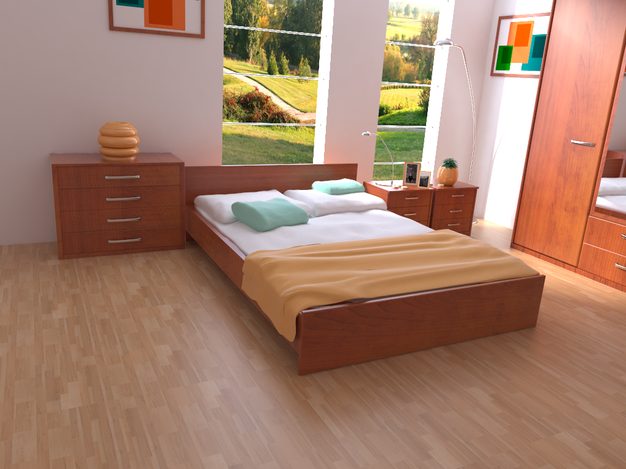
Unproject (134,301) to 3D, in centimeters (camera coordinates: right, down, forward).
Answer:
(-97, 37, 294)

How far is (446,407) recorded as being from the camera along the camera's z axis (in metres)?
2.16

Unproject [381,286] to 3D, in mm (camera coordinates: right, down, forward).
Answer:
(320, 240, 2521)

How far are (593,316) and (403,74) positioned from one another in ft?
14.3

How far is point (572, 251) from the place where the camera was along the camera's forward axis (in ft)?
12.7

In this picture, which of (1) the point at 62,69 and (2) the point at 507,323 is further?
(1) the point at 62,69

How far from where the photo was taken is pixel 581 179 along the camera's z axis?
3768mm

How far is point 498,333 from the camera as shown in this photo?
2826mm

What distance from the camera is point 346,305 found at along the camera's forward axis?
2332mm

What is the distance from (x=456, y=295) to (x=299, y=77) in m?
2.50

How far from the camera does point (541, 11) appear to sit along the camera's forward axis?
4.50 m

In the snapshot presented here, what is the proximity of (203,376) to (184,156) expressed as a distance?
86.9 inches

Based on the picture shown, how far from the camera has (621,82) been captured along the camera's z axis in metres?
3.46

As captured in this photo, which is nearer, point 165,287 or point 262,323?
point 262,323

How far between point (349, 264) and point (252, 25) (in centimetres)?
426

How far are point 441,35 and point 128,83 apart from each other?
2.82 m

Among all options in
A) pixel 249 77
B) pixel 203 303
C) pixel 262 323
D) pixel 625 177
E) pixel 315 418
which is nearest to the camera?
pixel 315 418

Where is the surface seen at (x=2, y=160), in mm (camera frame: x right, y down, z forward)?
(-2030, -481, 3540)

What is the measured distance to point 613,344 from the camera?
2.80m

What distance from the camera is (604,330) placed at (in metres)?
2.96

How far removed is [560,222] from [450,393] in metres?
2.22

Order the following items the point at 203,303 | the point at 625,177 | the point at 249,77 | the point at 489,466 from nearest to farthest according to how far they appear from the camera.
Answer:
1. the point at 489,466
2. the point at 203,303
3. the point at 625,177
4. the point at 249,77

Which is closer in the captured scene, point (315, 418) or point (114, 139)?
point (315, 418)
